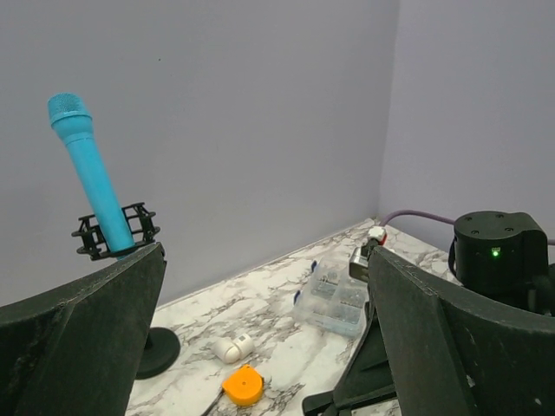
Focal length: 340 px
Operator: What is the distance between the camera and point 308,308? Roughly is fine. Tell me briefly.
Robot: Its depth is about 72 centimetres.
Operator: Depth reading at point 144,120? Roughly is fine. Tell me briefly.
Robot: It's about 60 centimetres away.
Operator: what is distance between point 308,308 and point 364,336
Roughly is fine. Tell me briefly.
Robot: Best guess: 41 centimetres.
